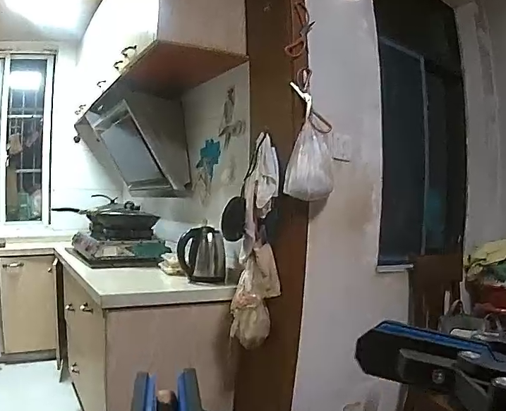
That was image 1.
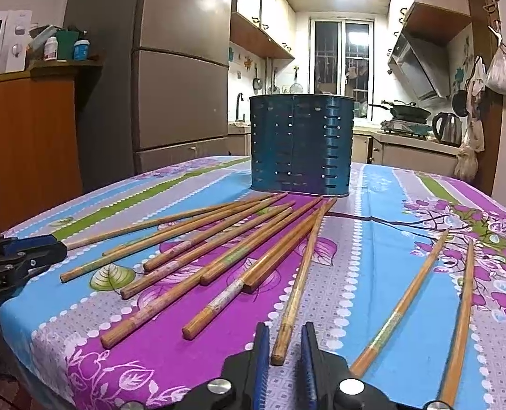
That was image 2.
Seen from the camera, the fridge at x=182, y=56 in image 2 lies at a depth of 0.96 m.
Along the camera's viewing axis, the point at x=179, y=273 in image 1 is 1.74 m out.
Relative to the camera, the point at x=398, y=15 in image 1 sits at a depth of 1.79 m.
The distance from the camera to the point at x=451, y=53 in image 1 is 2.04 m.
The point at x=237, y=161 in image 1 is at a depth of 1.70 m.
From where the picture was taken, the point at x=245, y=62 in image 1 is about 1.66 m away.
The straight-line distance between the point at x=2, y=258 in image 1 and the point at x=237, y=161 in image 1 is 1.68 m.
